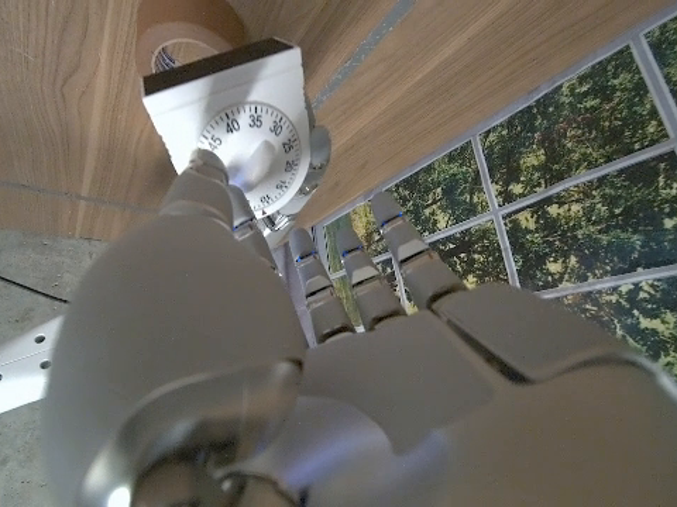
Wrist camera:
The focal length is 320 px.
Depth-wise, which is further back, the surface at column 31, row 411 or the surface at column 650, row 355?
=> surface at column 31, row 411
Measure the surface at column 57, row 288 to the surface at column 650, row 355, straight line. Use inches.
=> 41.5
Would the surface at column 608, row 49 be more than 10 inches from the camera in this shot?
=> yes
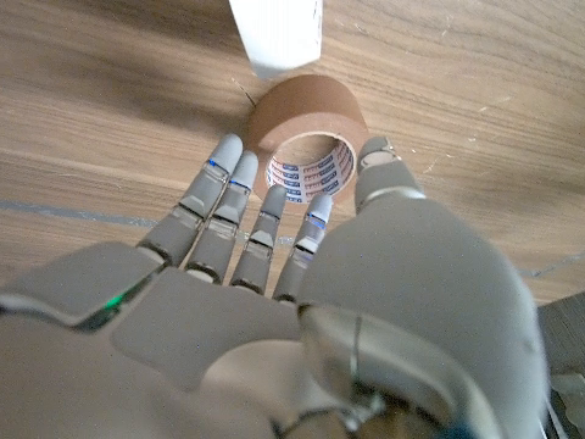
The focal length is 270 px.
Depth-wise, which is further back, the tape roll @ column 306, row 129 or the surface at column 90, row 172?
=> surface at column 90, row 172
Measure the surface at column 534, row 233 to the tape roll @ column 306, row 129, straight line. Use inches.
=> 18.1
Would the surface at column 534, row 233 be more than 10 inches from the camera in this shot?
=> yes
